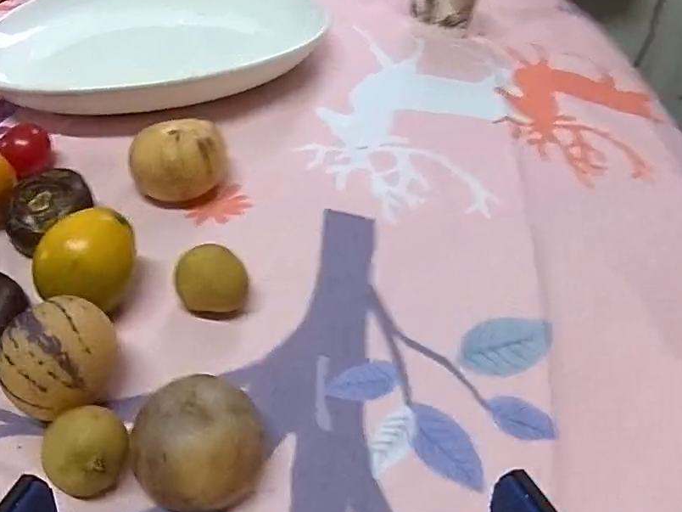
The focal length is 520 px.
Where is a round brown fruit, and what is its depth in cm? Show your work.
Position in the image: (196, 447)
Endpoints: (130, 444), (264, 444)
Size in pixels = 264 - 130 = 134 px
True size ≈ 3.8 cm
Distance from the camera = focal length * true size / size in pixels = 520 * 3.8 / 134 = 14.7 cm
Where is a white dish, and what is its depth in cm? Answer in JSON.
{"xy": [153, 40], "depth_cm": 33.7}
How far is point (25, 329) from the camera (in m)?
0.142
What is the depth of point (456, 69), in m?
0.333
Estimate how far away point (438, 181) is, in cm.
24.9
